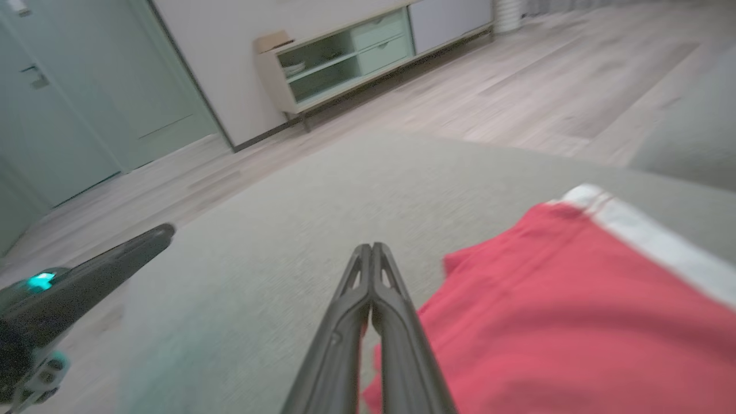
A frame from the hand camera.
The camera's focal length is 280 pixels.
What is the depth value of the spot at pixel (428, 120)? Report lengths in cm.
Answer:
Roughly 147.3 cm from the viewpoint.
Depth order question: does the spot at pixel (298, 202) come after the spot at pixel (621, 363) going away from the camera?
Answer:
Yes
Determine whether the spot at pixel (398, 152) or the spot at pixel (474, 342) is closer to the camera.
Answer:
That would be the spot at pixel (474, 342).
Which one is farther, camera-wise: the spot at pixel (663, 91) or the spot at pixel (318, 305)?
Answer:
I'd go with the spot at pixel (663, 91).
